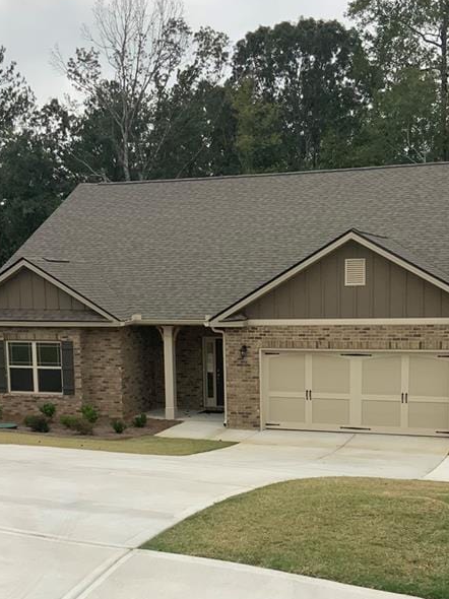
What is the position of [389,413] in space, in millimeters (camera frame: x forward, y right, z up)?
(15482, 3664, -2537)

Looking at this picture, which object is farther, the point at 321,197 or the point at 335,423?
the point at 321,197

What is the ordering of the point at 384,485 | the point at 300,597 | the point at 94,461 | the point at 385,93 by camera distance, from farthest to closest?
the point at 385,93, the point at 94,461, the point at 384,485, the point at 300,597

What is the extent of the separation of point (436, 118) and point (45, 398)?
2577cm

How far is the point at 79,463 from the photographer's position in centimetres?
1121

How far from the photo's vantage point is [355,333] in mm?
15495

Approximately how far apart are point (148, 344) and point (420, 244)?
7694 mm

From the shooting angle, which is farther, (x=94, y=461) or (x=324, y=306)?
(x=324, y=306)

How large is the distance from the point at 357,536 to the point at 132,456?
6.66 meters

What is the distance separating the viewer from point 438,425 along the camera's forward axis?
15068 mm

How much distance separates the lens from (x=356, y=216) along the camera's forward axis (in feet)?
65.6

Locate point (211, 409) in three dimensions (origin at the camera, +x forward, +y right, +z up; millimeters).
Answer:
(19017, -343, -2990)

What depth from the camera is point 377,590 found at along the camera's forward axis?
544cm

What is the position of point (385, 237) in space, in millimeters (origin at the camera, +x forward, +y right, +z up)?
(18346, 4213, 1634)

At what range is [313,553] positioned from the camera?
6.16 m

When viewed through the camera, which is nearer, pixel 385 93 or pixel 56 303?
pixel 56 303

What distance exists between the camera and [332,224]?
1988cm

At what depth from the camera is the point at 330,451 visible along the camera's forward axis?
46.2ft

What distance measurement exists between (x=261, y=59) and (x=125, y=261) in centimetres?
3437

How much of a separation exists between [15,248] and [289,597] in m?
37.4

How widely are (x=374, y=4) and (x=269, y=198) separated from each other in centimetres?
2419

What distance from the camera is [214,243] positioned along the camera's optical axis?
2078 cm

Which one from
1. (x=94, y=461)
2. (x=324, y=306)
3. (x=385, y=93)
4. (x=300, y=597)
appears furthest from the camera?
(x=385, y=93)
